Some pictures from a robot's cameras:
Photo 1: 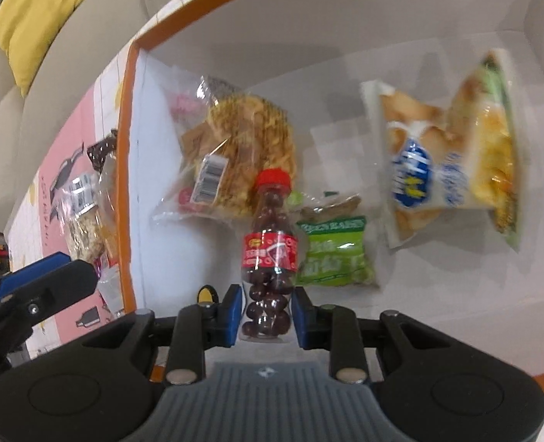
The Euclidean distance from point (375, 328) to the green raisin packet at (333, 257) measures 8.1cm.
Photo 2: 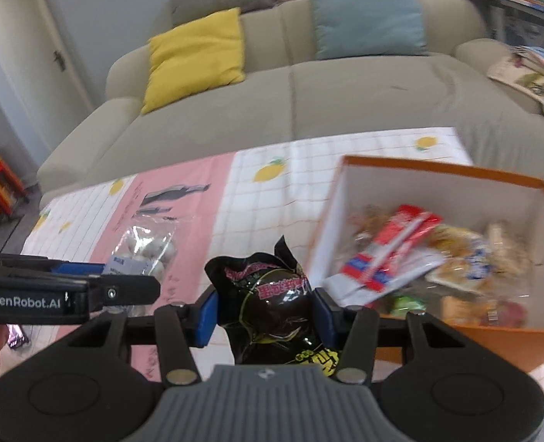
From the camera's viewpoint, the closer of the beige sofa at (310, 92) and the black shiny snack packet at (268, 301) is the black shiny snack packet.
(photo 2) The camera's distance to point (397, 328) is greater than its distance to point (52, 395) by 4.3cm.
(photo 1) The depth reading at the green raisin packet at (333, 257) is 16.7cm.
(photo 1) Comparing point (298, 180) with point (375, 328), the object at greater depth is point (298, 180).
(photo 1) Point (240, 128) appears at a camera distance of 17.5cm.
